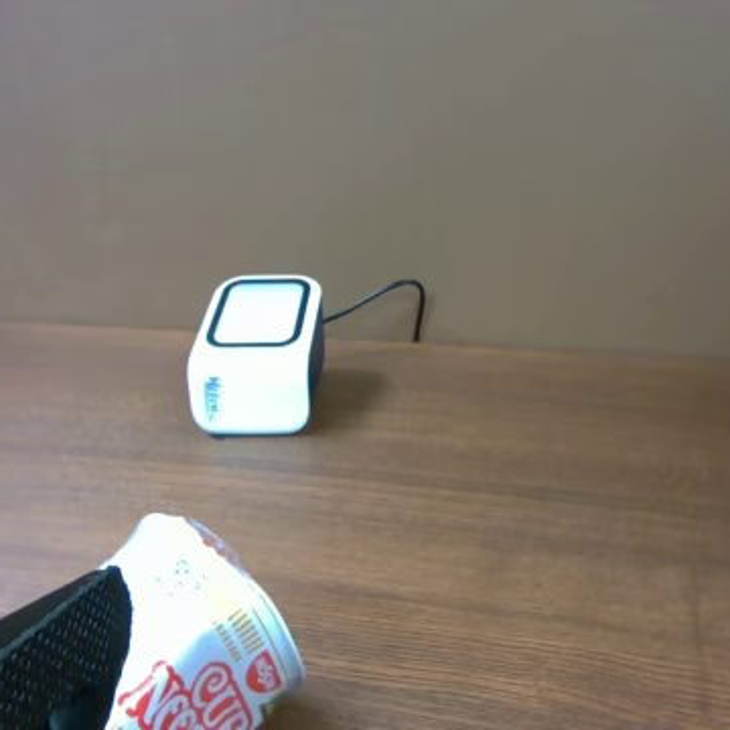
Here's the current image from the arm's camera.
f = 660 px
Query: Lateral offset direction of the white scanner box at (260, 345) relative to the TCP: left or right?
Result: In this image, the white scanner box sits on the gripper's left.
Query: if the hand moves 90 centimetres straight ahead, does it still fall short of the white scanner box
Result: nope
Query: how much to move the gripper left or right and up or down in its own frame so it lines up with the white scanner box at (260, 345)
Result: In the end effector's frame, pointing the fingers straight at the white scanner box at (260, 345) calls for a shift of 14.0 centimetres left and 12.0 centimetres down.
